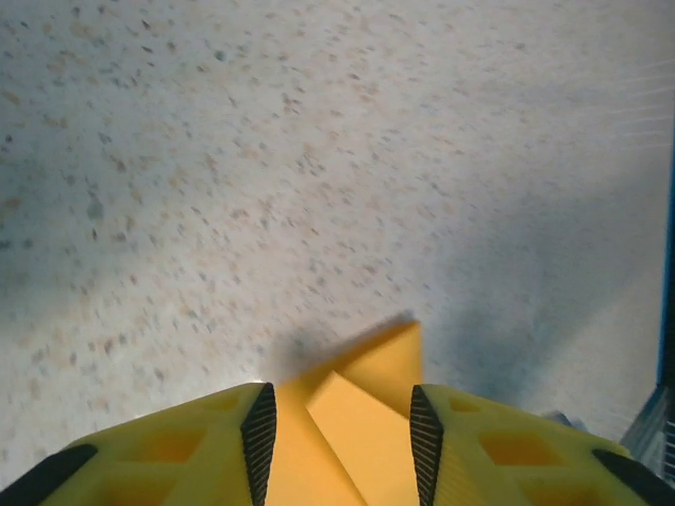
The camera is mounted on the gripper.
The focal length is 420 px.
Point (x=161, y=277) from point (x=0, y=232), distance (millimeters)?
The actual distance between point (x=161, y=277) and point (x=0, y=232) is close to 42 mm.
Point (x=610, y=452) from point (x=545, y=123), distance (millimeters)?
The actual distance between point (x=610, y=452) and point (x=545, y=123) is close to 275 mm.
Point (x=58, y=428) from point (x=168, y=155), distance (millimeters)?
The actual distance between point (x=58, y=428) and point (x=168, y=155) is close to 84 mm.
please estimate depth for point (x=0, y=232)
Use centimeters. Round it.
Along the camera's viewing axis, point (x=0, y=232) is 10 cm out.
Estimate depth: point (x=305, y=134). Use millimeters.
Point (x=305, y=134) sits 158 mm from the camera.
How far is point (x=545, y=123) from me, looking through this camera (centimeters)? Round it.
The distance between the lens and point (x=545, y=123) is 29 cm.
